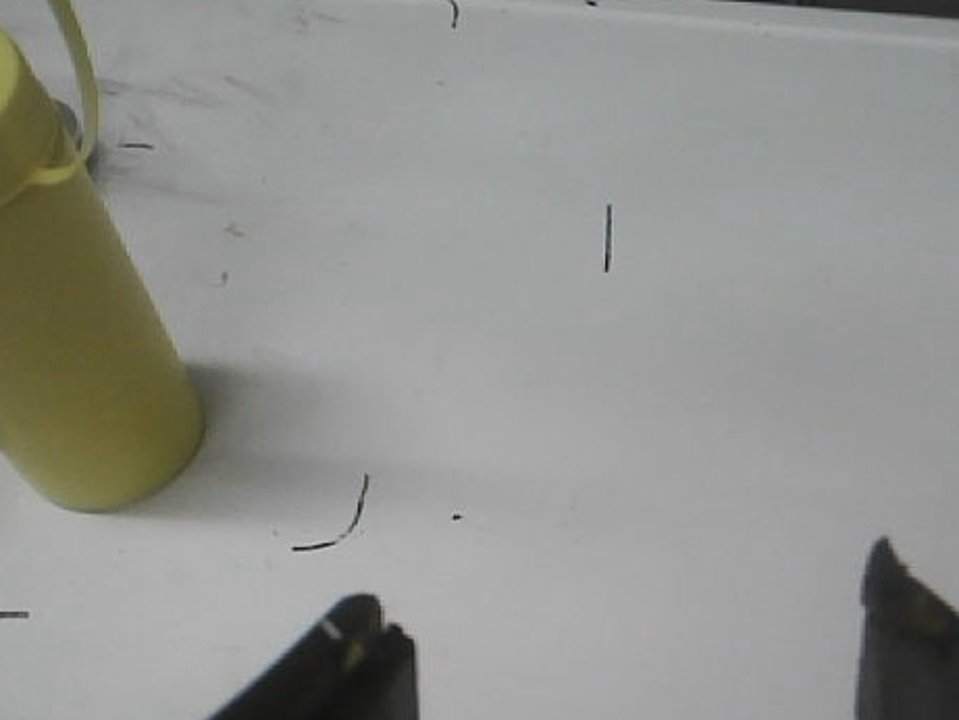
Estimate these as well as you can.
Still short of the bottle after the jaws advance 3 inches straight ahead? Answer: Yep.
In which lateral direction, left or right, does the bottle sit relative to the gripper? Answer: Left.
